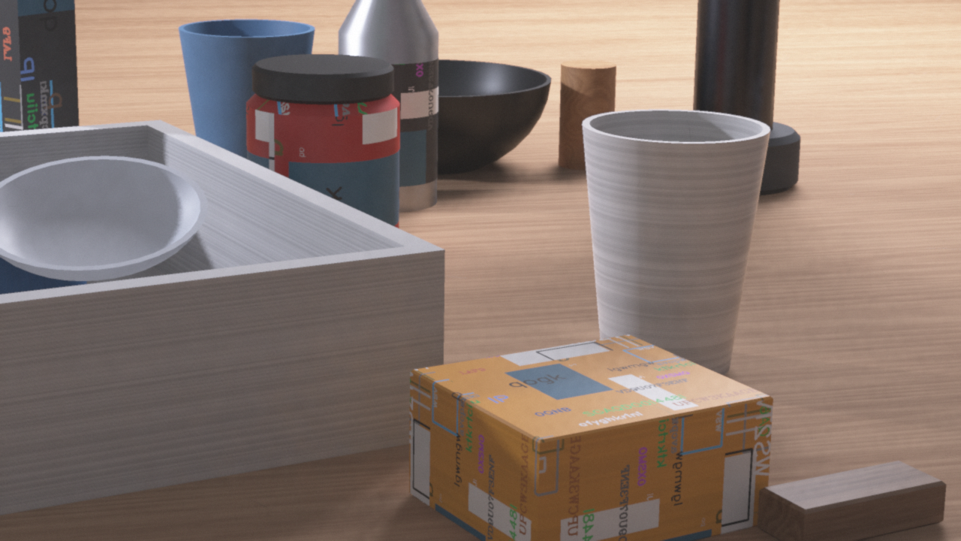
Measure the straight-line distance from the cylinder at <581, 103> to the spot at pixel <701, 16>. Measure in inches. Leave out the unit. 4.0
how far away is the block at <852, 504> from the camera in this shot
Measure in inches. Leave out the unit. 25.7
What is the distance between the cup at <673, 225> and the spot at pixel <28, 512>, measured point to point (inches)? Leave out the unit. 11.2
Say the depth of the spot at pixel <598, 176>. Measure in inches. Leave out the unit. 31.9
